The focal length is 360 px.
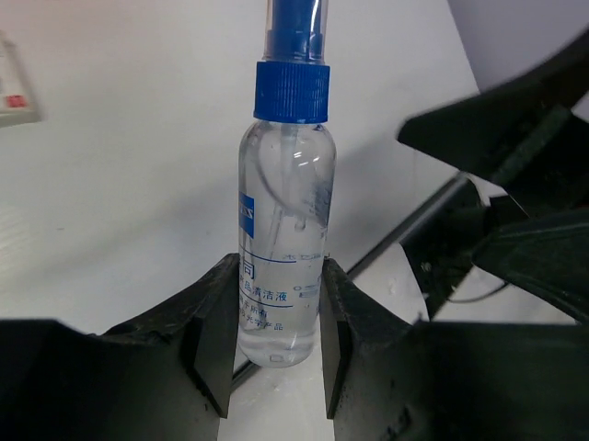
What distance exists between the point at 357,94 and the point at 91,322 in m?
0.355

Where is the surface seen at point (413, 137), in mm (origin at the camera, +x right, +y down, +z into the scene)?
(61, -45, 186)

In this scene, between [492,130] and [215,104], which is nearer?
[492,130]

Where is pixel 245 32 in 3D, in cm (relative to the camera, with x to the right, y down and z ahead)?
(-4.7, -18.1, 33.9)

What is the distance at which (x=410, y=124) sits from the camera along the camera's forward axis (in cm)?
18.2

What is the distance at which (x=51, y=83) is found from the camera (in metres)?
0.241

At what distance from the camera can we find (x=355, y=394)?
0.061m

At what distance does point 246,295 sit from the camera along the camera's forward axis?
0.130 meters

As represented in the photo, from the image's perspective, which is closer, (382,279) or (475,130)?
(475,130)

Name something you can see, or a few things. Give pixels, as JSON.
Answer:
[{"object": "small clear spray bottle", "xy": [285, 230]}]

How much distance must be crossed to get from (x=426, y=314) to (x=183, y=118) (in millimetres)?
361

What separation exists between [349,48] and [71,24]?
0.948ft

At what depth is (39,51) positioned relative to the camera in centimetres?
23.9

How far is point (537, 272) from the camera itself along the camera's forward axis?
0.113 metres

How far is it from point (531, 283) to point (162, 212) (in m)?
0.241

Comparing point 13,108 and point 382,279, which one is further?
point 382,279

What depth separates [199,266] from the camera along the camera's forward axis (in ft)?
0.948

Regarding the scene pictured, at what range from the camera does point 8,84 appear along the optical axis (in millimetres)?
215
